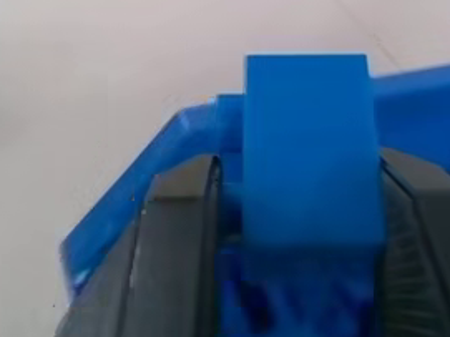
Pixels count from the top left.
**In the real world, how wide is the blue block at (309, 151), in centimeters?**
2

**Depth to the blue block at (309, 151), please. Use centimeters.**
9

